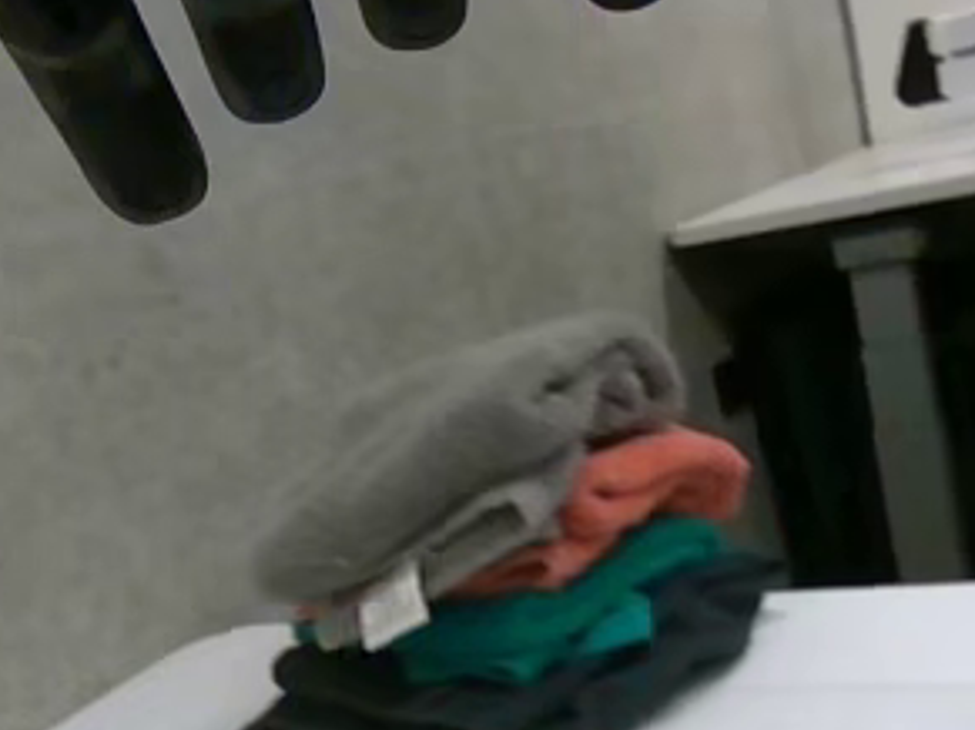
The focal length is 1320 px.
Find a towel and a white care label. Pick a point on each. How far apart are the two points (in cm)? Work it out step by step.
Towel: at (447, 473), depth ≈ 59.1 cm
White care label: at (397, 607), depth ≈ 62.0 cm
Offset in the image plane ≈ 6.9 cm
Depth offset = 62.0 - 59.1 = 2.9 cm
Straight-line distance = √(offset in the image plane² + depth offset²) = √(6.9² + 2.9²) = 7.5 cm
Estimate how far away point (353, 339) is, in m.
1.177
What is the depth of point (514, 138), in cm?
145.7
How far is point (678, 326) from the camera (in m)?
1.826
